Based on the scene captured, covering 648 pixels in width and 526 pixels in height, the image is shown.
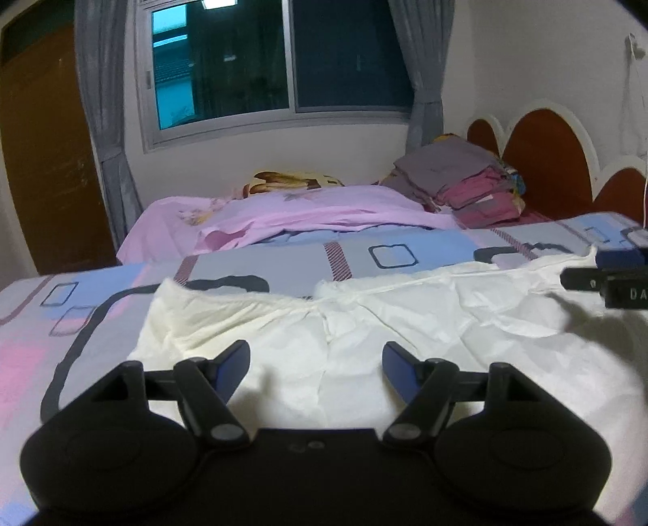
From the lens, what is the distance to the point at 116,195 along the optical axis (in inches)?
54.08

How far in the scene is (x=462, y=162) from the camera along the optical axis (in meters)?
1.266

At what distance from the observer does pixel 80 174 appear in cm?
134.2

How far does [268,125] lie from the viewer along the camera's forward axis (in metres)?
1.535

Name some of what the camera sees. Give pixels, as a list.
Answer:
- cream garment [365, 324]

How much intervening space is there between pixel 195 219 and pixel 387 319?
81.4 centimetres

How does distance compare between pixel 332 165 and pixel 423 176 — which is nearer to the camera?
pixel 423 176

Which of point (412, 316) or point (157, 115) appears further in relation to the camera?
point (157, 115)

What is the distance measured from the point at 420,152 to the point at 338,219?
117.5 centimetres

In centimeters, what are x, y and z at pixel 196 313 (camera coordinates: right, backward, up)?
(-9.2, -21.2, -2.8)

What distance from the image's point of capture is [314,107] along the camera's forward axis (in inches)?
61.22

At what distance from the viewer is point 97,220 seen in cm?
149.4

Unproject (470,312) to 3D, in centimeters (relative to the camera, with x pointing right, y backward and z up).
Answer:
(11.6, -20.9, -2.8)

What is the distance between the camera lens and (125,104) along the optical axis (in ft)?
4.092

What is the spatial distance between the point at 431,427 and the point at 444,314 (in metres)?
0.161

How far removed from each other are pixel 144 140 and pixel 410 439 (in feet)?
6.149

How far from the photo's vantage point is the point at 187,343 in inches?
7.93
